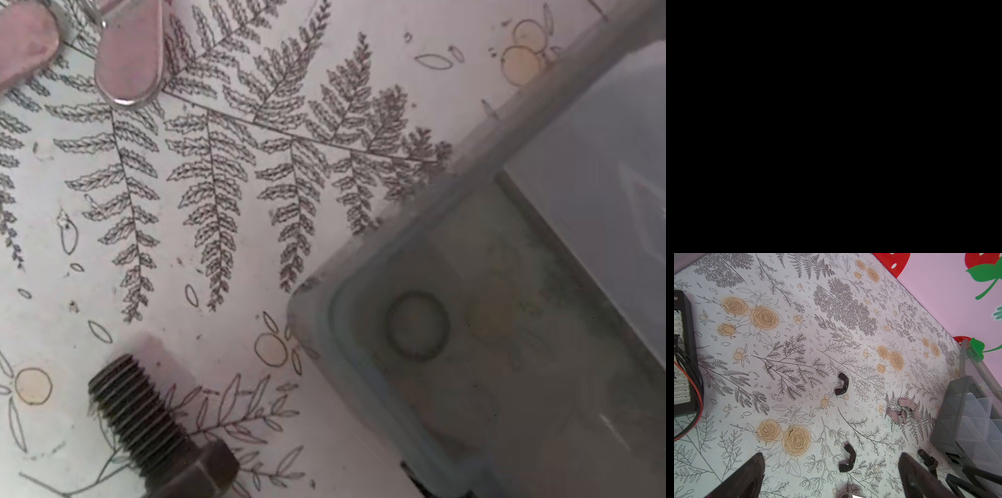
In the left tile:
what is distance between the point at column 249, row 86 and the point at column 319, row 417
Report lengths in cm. 7.6 centimetres
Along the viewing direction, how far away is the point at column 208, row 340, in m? 0.153 metres
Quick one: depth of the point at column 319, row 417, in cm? 16.0 centimetres
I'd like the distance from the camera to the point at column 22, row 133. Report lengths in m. 0.143 metres
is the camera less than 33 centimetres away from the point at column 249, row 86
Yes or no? yes
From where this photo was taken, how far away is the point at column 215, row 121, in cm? 15.7 centimetres
